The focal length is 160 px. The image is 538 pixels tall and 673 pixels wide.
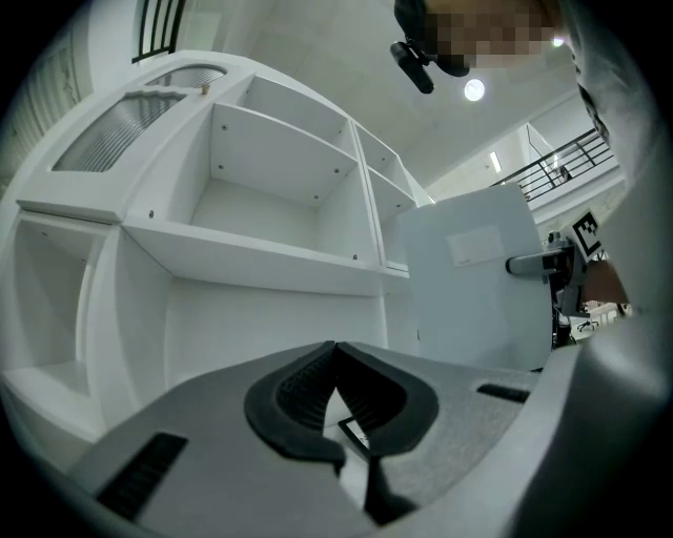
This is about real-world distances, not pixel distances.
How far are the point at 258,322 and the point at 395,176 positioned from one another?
77.4cm

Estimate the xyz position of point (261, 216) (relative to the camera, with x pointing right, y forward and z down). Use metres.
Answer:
(-0.224, 0.447, -0.154)

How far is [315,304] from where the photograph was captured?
1.551 ft

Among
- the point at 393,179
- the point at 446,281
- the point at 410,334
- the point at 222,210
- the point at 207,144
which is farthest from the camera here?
the point at 393,179

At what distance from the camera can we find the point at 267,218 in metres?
0.46

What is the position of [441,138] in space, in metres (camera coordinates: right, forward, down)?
(2.707, 2.926, -3.310)

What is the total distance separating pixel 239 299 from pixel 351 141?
585 mm

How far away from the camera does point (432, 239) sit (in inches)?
9.58

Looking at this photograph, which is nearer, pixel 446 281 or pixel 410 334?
pixel 446 281

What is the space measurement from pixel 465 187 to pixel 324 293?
6.64 meters

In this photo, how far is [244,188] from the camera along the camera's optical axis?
1.426 ft

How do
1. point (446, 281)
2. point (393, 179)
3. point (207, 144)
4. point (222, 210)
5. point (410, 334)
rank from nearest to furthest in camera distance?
point (446, 281), point (207, 144), point (222, 210), point (410, 334), point (393, 179)

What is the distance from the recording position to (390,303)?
1.977 ft

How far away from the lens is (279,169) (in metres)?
0.40

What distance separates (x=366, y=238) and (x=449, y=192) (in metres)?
6.41

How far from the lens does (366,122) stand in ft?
9.25

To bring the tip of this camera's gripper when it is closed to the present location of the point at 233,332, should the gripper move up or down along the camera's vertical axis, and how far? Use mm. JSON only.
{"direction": "down", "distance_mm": 102}

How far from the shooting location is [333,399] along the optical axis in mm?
392

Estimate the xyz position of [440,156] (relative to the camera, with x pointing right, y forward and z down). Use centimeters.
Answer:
(293.7, 342.1, -312.6)

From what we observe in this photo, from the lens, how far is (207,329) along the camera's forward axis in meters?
0.29

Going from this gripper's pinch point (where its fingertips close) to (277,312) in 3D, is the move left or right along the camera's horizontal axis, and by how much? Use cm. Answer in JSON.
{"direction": "left", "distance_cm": 16.2}

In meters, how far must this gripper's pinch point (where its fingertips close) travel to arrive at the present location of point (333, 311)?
0.40

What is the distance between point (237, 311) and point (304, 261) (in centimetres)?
25.6

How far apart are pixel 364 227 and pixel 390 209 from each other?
0.33 metres

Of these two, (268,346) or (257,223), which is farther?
(257,223)

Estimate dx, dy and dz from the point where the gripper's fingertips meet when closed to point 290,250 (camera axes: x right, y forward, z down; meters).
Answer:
(-0.066, 0.094, -0.076)

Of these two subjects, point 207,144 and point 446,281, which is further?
point 207,144
